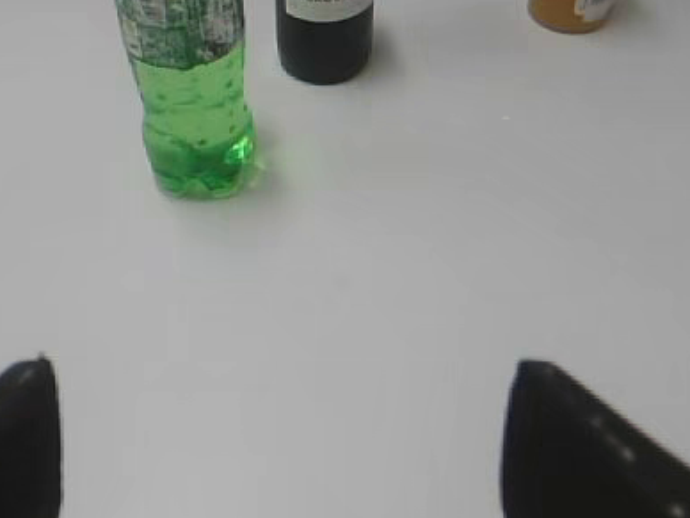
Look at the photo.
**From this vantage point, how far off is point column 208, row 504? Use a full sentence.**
Relative to the camera, point column 208, row 504 sits at a depth of 38 cm.

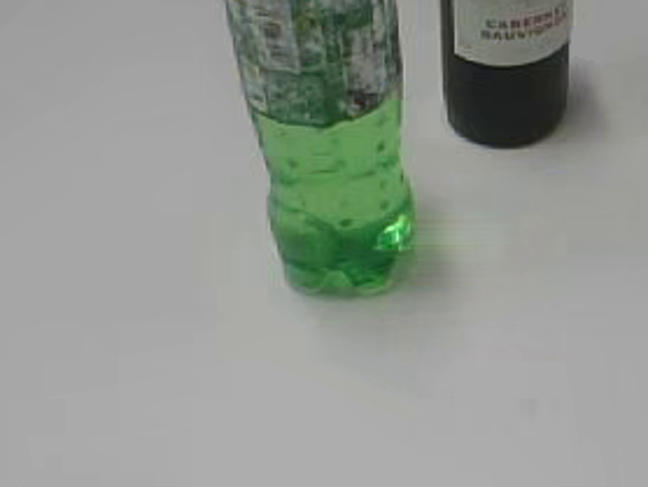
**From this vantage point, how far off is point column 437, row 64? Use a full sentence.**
Relative to the camera, point column 437, row 64 sits at a depth of 62 cm.

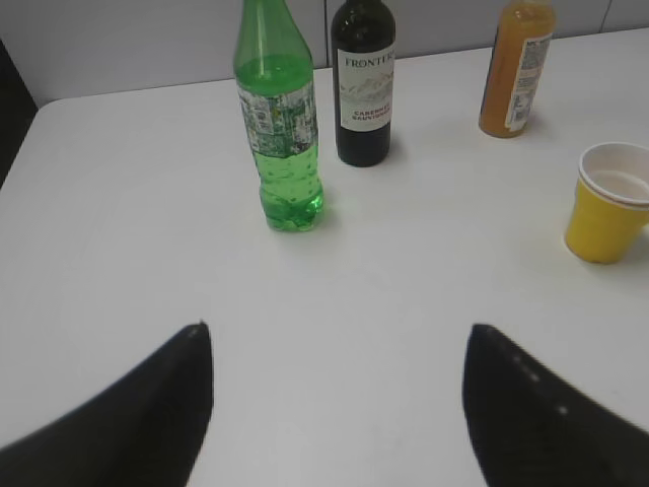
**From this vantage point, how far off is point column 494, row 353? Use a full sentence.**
Relative to the camera, point column 494, row 353 sits at a depth of 10 cm.

